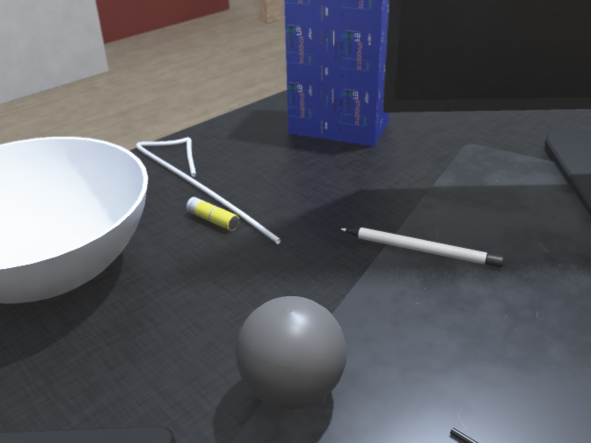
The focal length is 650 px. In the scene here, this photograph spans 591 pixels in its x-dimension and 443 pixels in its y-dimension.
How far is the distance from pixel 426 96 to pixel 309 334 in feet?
0.925

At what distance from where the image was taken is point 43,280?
434mm

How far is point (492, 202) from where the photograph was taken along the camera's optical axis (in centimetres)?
58.5

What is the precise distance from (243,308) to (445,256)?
0.167 meters

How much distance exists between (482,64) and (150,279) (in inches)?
12.77

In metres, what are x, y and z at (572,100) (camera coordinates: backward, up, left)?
(-0.566, 0.104, -0.240)

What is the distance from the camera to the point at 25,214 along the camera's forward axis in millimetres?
562

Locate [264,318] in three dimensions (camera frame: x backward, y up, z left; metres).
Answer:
(-0.375, -0.056, 0.018)

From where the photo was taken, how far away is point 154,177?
0.638 m

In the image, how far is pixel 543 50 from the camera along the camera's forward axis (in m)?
0.540

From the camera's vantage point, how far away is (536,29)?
530 millimetres

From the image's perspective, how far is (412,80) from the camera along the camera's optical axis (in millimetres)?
556

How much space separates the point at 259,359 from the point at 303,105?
37.6cm

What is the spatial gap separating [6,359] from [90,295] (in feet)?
0.250

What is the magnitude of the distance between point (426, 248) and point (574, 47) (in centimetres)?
20.8

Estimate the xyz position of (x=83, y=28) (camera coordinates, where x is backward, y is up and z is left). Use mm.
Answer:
(-2595, 768, 845)

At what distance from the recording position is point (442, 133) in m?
0.703

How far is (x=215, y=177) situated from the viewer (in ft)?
2.089
